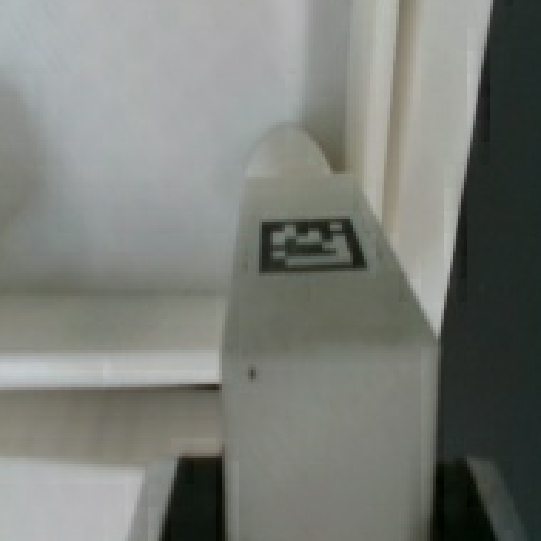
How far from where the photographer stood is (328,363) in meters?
0.063

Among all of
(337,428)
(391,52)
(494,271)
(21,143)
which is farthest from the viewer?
(494,271)

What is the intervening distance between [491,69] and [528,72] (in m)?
0.015

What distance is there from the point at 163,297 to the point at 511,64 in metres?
0.133

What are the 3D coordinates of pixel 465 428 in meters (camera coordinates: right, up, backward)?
(0.083, -0.038, -0.189)

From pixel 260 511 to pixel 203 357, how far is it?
78mm

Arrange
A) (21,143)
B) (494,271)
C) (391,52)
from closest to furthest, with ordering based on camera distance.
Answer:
(391,52)
(21,143)
(494,271)

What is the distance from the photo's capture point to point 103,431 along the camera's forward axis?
14.9 cm

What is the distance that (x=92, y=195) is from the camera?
15.3 centimetres

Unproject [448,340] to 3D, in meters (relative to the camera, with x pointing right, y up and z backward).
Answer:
(0.072, -0.016, -0.179)

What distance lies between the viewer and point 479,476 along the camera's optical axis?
0.257 ft

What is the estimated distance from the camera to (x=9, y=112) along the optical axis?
0.479ft

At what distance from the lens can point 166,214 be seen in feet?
0.515

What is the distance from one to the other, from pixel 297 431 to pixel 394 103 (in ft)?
0.271

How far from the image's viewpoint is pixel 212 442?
152 millimetres

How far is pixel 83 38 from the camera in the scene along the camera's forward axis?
0.143 m

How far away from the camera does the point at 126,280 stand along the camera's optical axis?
6.29 inches

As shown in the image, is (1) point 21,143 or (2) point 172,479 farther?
(1) point 21,143

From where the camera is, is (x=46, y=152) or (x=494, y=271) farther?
(x=494, y=271)

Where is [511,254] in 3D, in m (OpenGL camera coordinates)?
(0.095, 0.003, -0.174)

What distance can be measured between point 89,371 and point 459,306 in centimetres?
13.5

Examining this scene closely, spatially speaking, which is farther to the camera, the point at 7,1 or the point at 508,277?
the point at 508,277

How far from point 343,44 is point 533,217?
0.285ft
